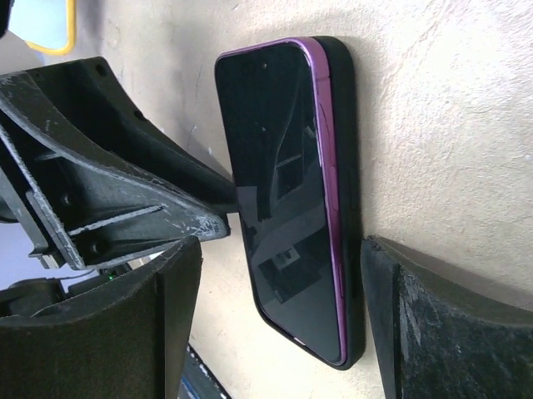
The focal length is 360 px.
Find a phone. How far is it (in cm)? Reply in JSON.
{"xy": [286, 93], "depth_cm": 13.7}
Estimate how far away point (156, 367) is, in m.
0.097
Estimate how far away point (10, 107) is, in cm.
15.2
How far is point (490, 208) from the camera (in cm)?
11.1
